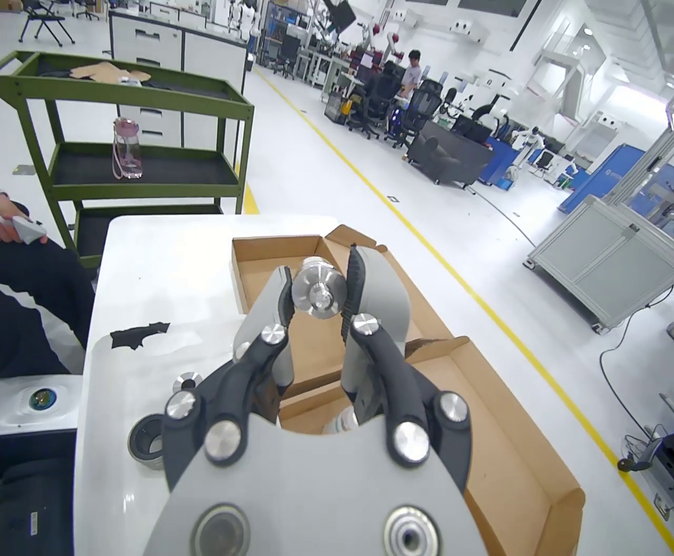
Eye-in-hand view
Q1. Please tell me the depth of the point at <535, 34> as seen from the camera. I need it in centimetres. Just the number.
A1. 371.0

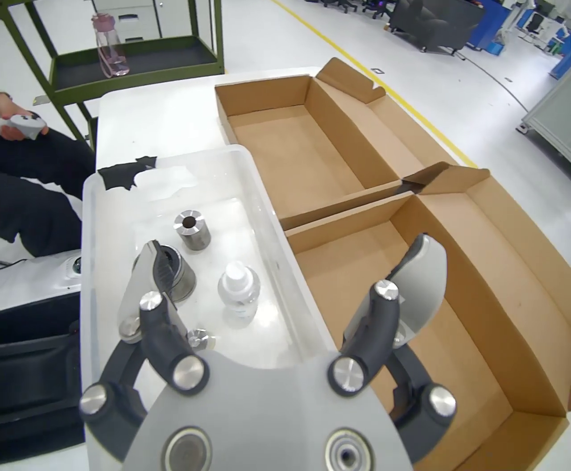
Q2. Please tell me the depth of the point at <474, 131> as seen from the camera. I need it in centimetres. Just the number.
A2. 154.7

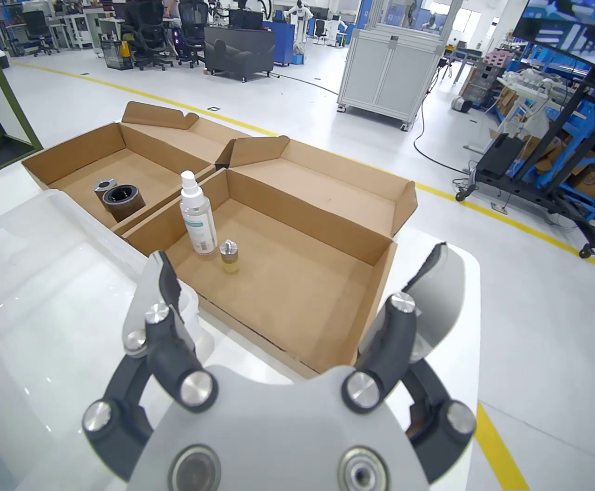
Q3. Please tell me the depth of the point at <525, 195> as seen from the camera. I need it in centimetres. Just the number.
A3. 139.6

